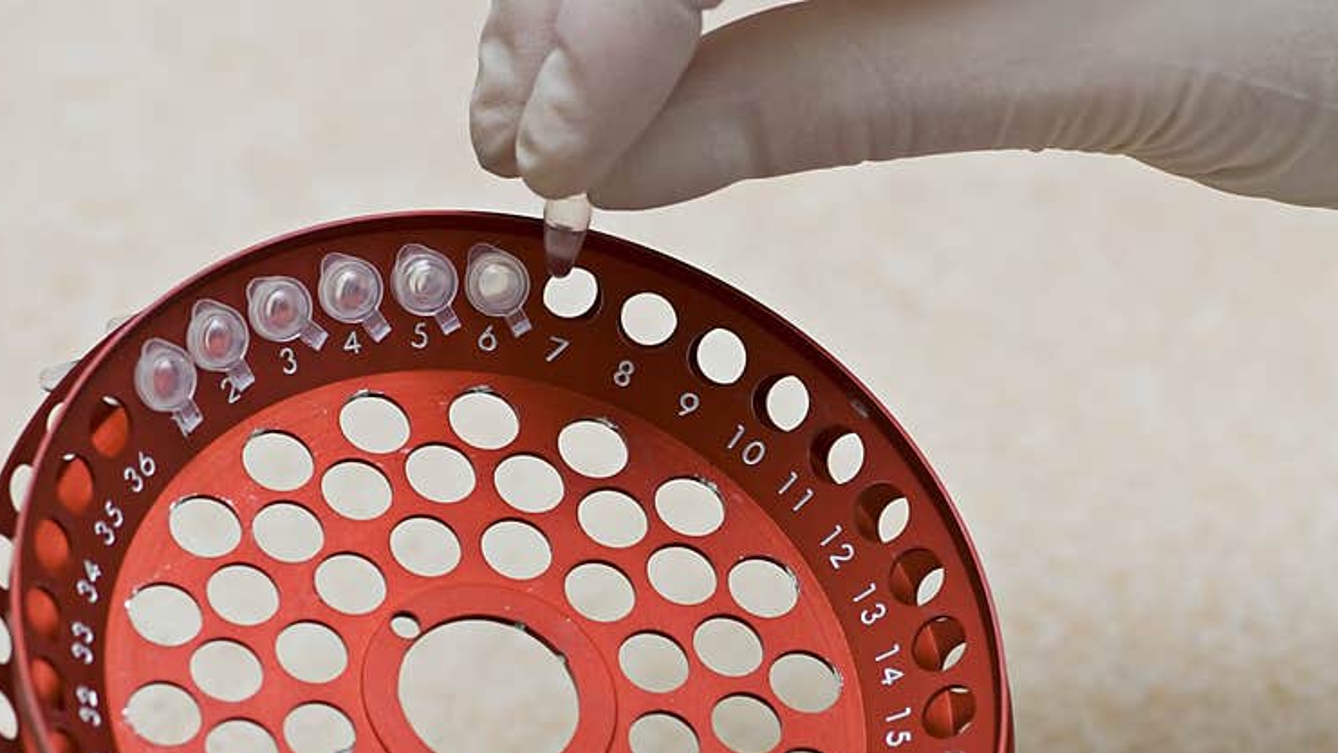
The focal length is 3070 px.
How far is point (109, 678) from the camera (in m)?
0.35
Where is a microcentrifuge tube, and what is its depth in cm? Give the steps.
Pixel: (168, 383)
Edge pixels: (148, 340), (188, 432)
Span in pixels = √((188 - 148)² + (432 - 340)²) = 100 px
Physical span ≈ 1.2 cm
Depth = focal length · physical span / span in pixels = 3070 · 1.2 / 100 = 36.8 cm
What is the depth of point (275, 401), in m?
0.38
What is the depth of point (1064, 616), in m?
0.49
